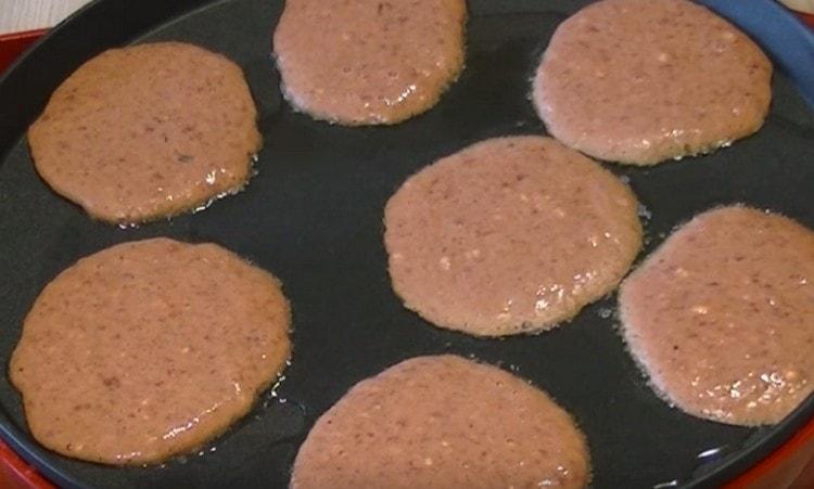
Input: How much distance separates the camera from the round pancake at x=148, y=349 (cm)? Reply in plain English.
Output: Maybe 65 centimeters.
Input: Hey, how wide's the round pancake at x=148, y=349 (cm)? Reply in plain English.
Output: Roughly 10 centimeters.
